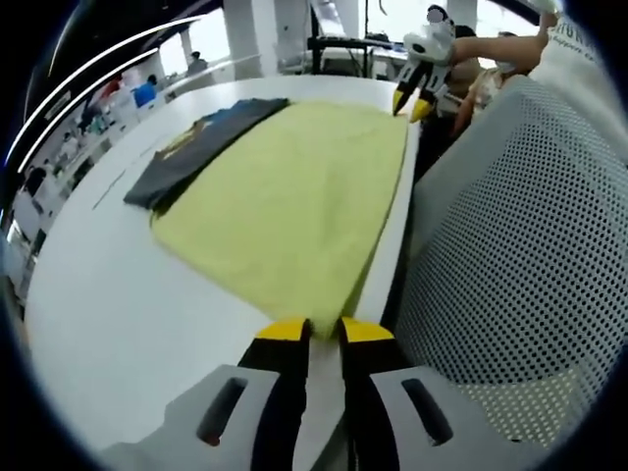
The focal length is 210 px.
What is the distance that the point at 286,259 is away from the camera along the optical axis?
0.162 metres

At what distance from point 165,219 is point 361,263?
8.80 inches

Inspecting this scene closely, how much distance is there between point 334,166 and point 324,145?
0.161 feet

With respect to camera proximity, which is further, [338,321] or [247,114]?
[247,114]

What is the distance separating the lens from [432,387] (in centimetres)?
4.7

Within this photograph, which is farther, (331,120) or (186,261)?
(331,120)

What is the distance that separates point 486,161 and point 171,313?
0.952ft

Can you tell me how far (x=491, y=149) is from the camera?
0.111m

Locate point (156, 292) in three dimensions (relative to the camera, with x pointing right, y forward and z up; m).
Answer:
(-0.165, 0.151, -0.060)

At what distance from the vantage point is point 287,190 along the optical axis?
0.682 ft

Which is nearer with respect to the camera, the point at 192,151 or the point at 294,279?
the point at 294,279

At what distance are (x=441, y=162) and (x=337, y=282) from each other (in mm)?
155

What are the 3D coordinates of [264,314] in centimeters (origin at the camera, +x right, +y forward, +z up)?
(-4.2, 13.9, -6.0)

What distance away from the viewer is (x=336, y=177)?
0.702 feet

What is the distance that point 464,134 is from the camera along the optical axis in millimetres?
148

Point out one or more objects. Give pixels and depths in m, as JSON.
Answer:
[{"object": "dark folded garment", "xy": [191, 152], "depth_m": 0.269}, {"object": "yellow cloth", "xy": [294, 201], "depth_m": 0.198}]

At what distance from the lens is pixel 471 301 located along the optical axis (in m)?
0.093

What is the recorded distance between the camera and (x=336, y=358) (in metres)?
0.117
